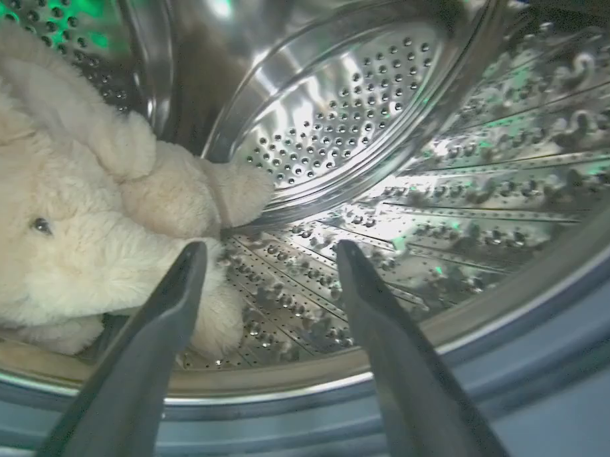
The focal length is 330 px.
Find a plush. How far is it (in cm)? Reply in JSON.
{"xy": [55, 204], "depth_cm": 16.0}
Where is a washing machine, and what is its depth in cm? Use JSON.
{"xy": [539, 294], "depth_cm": 13.0}
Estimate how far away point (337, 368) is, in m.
0.17
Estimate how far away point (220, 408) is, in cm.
15.9
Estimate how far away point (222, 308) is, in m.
0.22
